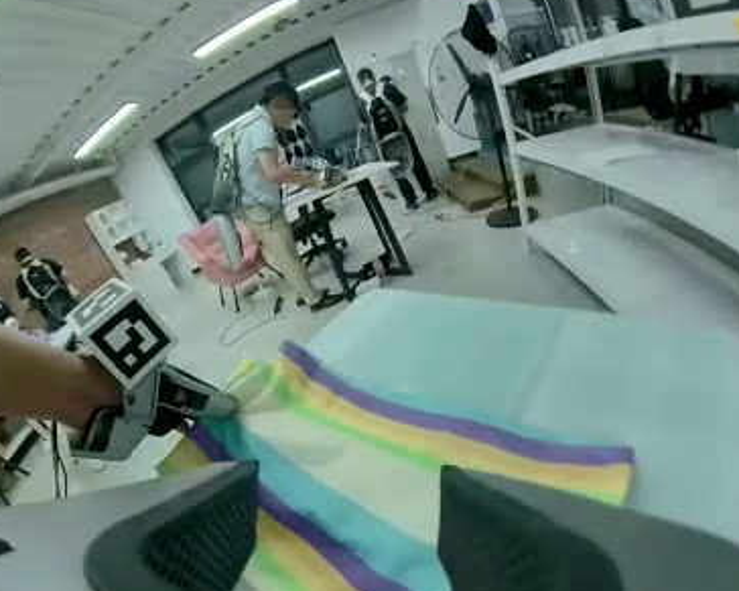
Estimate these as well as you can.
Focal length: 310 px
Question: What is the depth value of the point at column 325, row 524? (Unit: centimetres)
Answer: Around 24.2 cm.

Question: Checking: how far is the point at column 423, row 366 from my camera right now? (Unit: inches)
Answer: About 15.8 in from the camera.

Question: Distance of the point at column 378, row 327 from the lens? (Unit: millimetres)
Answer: Roughly 509 mm.

